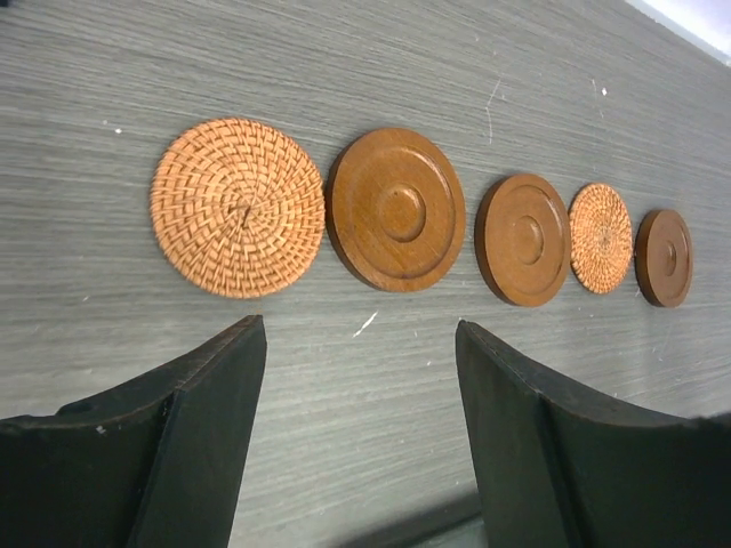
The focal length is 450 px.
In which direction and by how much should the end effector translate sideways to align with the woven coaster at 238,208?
I'd say 6.7 cm to the left.

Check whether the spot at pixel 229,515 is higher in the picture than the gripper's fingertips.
No.

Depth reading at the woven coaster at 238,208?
The woven coaster at 238,208 sits about 24.1 cm away.

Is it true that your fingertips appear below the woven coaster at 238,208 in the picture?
Yes.

